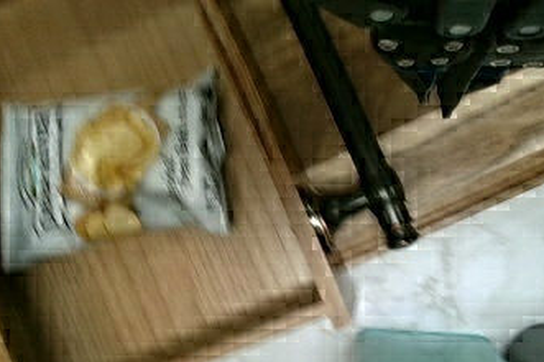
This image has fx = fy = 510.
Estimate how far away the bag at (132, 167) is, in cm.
39.4
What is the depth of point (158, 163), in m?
0.360
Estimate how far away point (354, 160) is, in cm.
35.2
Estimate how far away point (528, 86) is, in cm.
41.0
